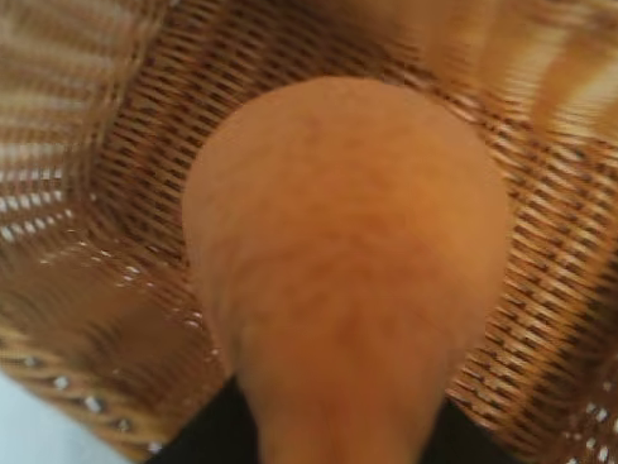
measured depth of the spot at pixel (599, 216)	23.7 centimetres
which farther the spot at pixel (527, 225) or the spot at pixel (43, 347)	the spot at pixel (527, 225)
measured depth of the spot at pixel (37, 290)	22.2 centimetres
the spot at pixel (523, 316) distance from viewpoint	24.4 centimetres
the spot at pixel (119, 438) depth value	18.7 centimetres
